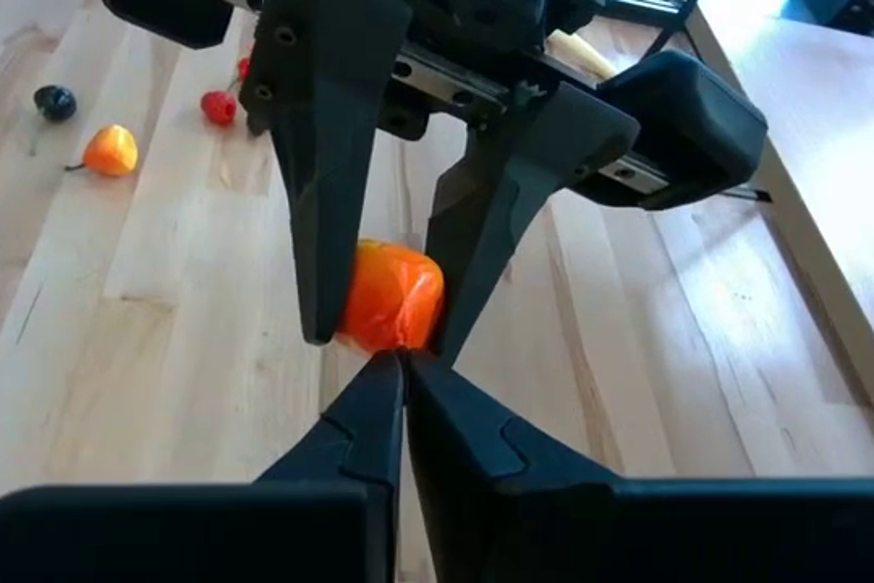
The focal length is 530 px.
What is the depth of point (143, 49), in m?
0.425
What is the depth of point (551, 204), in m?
0.418
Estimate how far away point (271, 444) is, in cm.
28.2
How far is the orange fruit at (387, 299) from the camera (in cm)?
12.2
